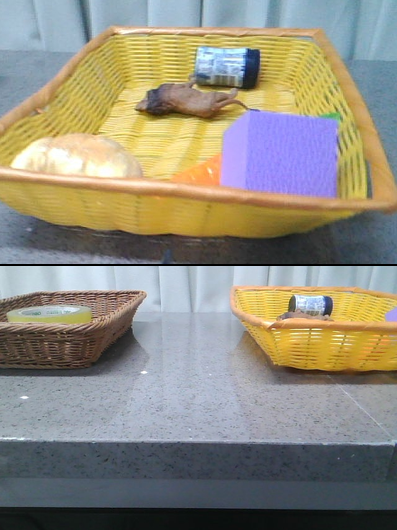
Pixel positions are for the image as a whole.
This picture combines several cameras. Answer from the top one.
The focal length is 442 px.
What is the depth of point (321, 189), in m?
0.28
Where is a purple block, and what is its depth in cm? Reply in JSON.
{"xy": [281, 152], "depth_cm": 28.4}
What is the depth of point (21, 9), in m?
0.76
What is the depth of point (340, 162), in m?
0.33
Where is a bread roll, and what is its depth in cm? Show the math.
Position in the image: (76, 156)
Endpoints: (19, 152), (134, 157)
Apparent size = sqrt((134 - 19)^2 + (157 - 152)^2) = 115 px
Actual size ≈ 8.6 cm
Distance from the camera = focal length * actual size / apparent size = 442 * 8.6 / 115 = 33.1 cm
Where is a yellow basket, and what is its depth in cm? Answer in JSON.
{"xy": [162, 205], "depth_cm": 28.0}
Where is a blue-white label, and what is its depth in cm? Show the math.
Position in the image: (227, 66)
Endpoints: (196, 64), (245, 68)
Apparent size = sqrt((245 - 196)^2 + (68 - 64)^2) = 49 px
Actual size ≈ 6.0 cm
Distance from the camera = focal length * actual size / apparent size = 442 * 6.0 / 49 = 54.1 cm
